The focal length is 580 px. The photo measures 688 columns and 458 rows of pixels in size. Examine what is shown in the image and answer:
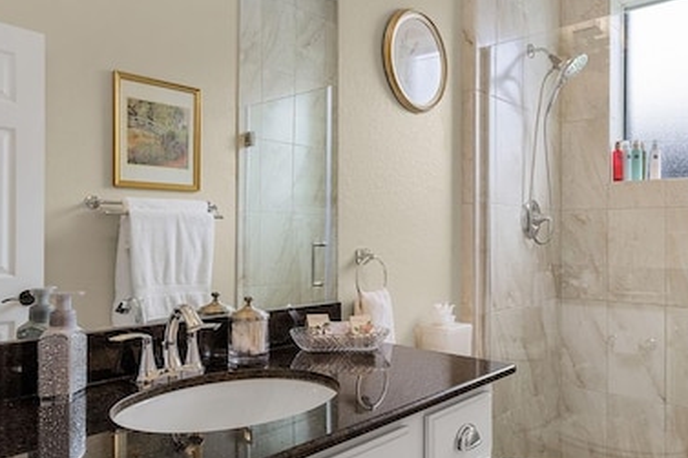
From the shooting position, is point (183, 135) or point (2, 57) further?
point (183, 135)

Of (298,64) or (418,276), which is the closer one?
(298,64)

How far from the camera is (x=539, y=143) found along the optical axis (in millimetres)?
2535

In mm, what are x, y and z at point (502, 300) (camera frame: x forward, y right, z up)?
(2250, 632, -284)

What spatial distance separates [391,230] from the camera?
1.87m

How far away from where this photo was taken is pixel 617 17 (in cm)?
261

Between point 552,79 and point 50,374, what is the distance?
227 centimetres

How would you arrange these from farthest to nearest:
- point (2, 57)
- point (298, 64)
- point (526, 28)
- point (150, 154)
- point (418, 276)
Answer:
point (526, 28) > point (418, 276) > point (298, 64) > point (150, 154) > point (2, 57)

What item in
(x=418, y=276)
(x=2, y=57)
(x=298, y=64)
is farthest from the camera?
(x=418, y=276)

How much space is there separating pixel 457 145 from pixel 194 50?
3.71 feet

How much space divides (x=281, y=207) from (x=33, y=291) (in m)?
0.63

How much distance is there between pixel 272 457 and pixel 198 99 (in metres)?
0.86

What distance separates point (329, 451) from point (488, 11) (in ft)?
6.18

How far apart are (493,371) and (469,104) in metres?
1.24

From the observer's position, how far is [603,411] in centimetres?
243

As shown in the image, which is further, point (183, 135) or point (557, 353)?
point (557, 353)

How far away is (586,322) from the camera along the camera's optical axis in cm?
251

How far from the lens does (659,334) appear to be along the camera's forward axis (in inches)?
90.7

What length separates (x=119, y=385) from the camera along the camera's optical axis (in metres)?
1.15

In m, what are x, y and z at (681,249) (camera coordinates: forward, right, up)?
(2.26, 1.37, -0.08)

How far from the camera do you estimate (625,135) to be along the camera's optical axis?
2.64m

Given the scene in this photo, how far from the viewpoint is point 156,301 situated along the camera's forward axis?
129 cm

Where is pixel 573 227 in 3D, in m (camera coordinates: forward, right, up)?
(2.60, 1.06, 0.01)
